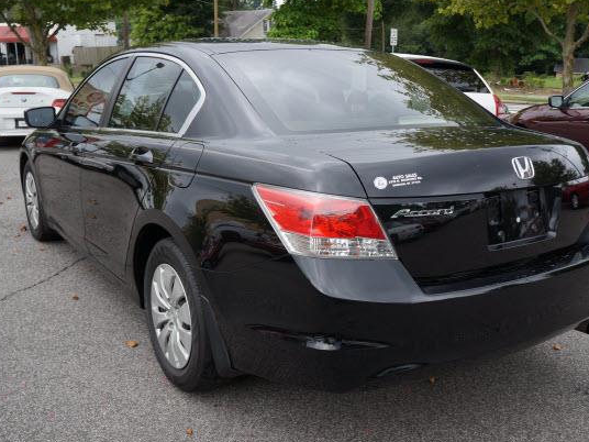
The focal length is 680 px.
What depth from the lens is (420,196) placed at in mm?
2454

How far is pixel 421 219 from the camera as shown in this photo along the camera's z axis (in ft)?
8.05

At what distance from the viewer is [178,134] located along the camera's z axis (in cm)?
330

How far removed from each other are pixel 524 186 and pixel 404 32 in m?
65.3

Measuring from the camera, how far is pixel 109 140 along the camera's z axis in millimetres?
3923

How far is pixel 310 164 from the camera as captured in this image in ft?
8.18

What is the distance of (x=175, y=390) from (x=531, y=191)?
6.29 ft

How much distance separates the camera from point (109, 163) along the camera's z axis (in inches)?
150

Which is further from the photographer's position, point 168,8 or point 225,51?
point 168,8

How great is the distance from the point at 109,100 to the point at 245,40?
0.96m

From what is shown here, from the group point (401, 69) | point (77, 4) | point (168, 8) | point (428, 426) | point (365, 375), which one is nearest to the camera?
point (365, 375)

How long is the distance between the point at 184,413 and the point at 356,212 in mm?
1373

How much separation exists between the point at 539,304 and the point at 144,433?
176 centimetres

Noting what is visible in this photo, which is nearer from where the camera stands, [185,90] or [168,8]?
[185,90]

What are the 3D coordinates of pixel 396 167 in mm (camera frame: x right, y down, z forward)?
(371, -194, 2469)

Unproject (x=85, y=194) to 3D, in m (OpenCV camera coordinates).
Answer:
(-1.31, -0.17, 4.27)

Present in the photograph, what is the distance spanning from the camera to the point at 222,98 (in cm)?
312

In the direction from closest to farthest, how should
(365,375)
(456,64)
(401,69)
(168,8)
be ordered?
(365,375) < (401,69) < (456,64) < (168,8)

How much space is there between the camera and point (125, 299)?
4691 millimetres

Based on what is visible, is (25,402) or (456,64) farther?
(456,64)

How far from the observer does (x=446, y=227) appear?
250cm

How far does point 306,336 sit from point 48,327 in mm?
2371

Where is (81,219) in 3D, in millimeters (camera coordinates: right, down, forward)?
(-1374, -10, 4409)
